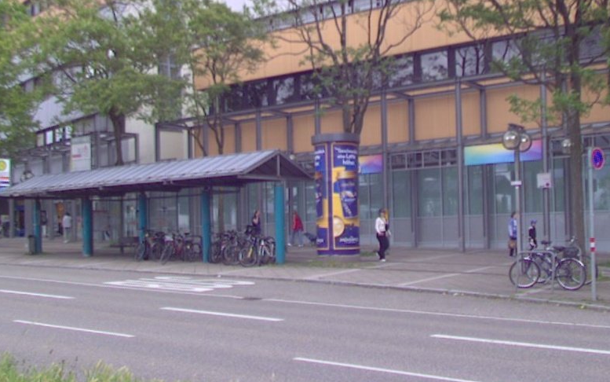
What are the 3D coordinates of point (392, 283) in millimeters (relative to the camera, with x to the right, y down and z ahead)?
(2241, 2298, 19956)

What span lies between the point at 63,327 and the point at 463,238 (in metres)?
19.6

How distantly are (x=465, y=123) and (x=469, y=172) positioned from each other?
78.5 inches

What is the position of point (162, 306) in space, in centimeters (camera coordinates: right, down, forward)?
(-290, 229, 1611)

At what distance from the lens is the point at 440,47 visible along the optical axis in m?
32.9

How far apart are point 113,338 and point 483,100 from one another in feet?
76.9

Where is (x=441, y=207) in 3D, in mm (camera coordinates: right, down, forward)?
(5762, 678, 32641)

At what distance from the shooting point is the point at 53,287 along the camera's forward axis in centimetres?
2152

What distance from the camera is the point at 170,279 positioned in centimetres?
2347

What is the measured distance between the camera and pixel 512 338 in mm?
11189

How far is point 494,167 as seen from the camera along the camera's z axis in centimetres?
3135

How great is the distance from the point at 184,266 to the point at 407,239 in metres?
10.6

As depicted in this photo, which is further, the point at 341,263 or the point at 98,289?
the point at 341,263

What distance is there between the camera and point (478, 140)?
30905 millimetres

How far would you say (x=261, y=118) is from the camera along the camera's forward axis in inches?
1521

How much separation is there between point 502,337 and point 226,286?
10911 mm

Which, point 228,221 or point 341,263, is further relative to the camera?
point 228,221

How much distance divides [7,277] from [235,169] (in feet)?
25.9

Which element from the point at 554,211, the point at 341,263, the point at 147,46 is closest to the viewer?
the point at 341,263

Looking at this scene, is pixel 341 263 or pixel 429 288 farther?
pixel 341 263

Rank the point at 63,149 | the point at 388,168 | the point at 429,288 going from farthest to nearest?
the point at 63,149 → the point at 388,168 → the point at 429,288

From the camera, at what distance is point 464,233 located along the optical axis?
2928 cm

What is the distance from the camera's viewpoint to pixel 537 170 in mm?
27385
